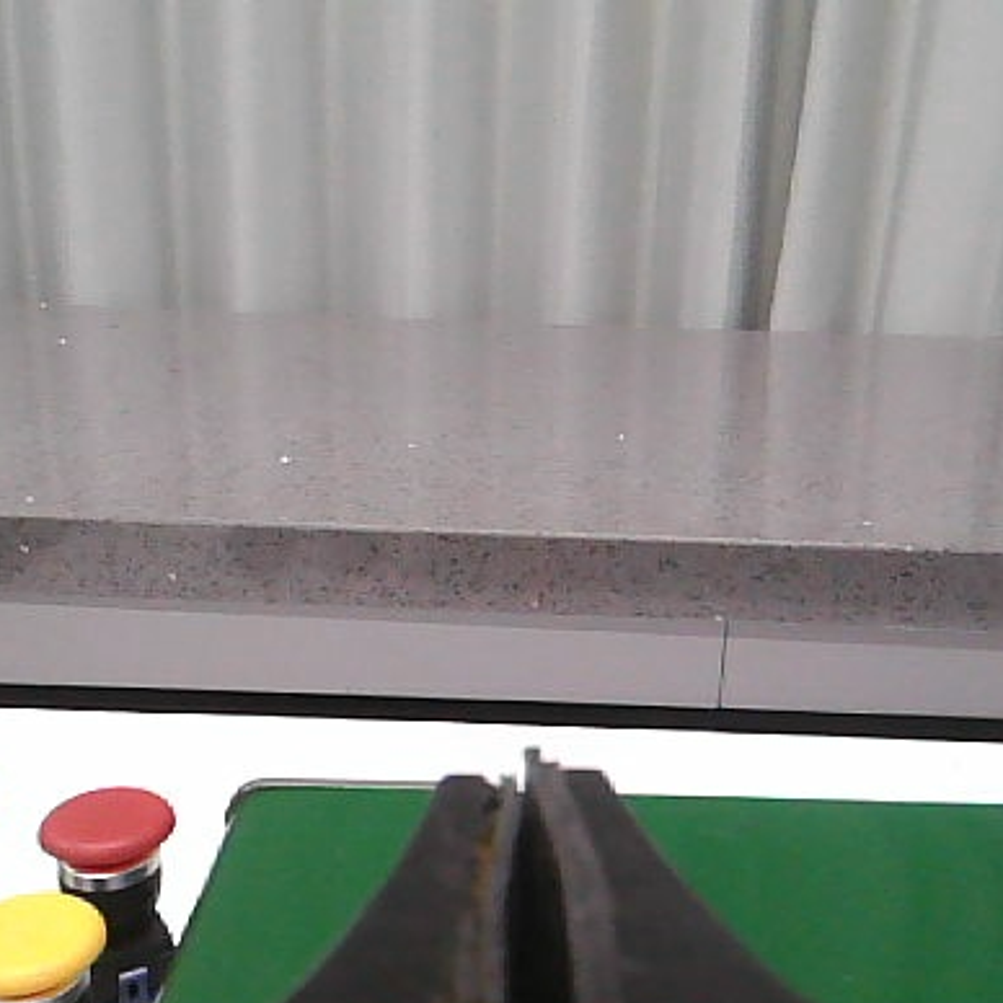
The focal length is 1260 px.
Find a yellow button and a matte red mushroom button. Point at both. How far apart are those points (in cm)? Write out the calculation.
Yellow button: pixel (27, 944), depth: about 32.1 cm
Matte red mushroom button: pixel (107, 828), depth: about 37.2 cm
Difference in the image plane: about 1.9 cm
Depth difference = 37.2 - 32.1 = 5.1 cm
Straight-line distance = sqrt(difference in the image plane^2 + depth difference^2) = sqrt(1.9^2 + 5.1^2) = 5.4 cm
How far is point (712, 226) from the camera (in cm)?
102.0
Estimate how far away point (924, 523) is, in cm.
59.4
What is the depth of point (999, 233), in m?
1.068
